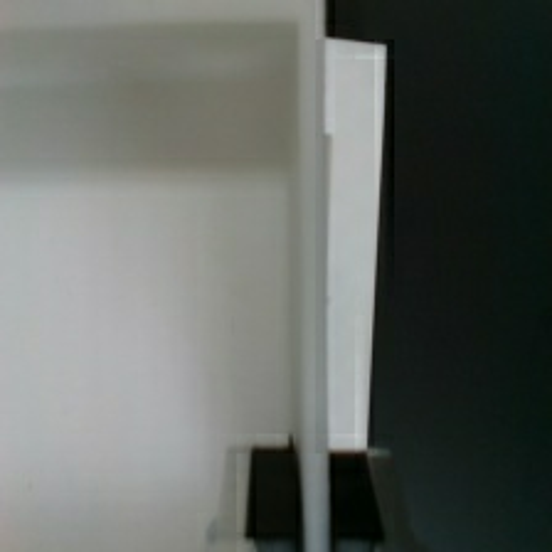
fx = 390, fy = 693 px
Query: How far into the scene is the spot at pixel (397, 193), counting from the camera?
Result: Roughly 0.185 meters.
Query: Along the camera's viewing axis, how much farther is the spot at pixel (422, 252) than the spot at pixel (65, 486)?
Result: Roughly 0.050 meters.
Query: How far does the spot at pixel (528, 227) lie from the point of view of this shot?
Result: Roughly 0.190 meters.
